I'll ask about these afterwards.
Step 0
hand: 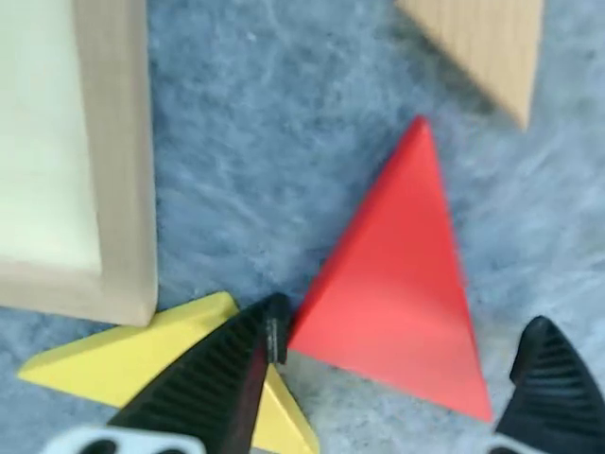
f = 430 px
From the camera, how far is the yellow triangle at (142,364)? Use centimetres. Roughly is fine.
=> Approx. 12 cm
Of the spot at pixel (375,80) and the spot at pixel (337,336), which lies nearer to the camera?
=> The spot at pixel (375,80)
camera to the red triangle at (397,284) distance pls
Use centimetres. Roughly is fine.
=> Approx. 10 cm
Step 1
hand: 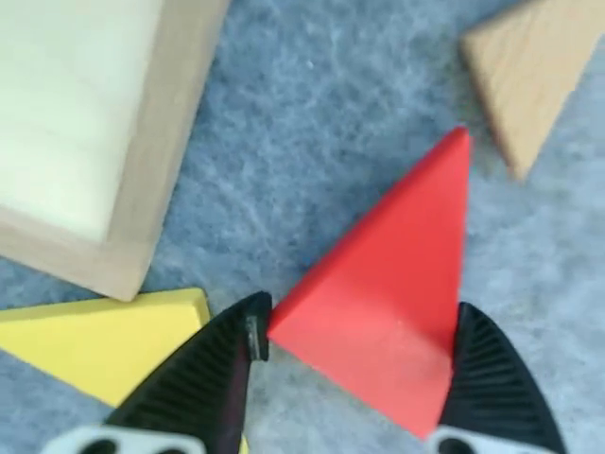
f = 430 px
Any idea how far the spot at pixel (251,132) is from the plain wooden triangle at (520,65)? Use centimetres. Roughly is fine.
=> Approx. 6 cm
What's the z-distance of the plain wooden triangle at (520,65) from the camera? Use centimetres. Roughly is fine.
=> Approx. 9 cm
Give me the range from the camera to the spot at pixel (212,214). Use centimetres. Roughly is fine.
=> Approx. 11 cm
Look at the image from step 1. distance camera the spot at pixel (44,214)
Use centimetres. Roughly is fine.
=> Approx. 11 cm
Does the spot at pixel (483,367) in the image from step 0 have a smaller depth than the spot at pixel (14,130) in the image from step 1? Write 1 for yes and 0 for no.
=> 0
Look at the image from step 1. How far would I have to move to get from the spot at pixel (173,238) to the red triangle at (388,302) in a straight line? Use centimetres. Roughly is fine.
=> Approx. 6 cm
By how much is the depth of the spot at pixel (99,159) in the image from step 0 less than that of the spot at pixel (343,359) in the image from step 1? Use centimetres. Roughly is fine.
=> 2 cm
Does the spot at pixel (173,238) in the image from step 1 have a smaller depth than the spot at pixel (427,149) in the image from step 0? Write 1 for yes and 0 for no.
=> 0
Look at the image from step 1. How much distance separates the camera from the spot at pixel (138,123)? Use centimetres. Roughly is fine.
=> Approx. 9 cm
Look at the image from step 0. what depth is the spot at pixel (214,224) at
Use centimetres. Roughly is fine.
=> Approx. 11 cm
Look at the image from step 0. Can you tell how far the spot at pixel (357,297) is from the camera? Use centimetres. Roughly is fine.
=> Approx. 11 cm
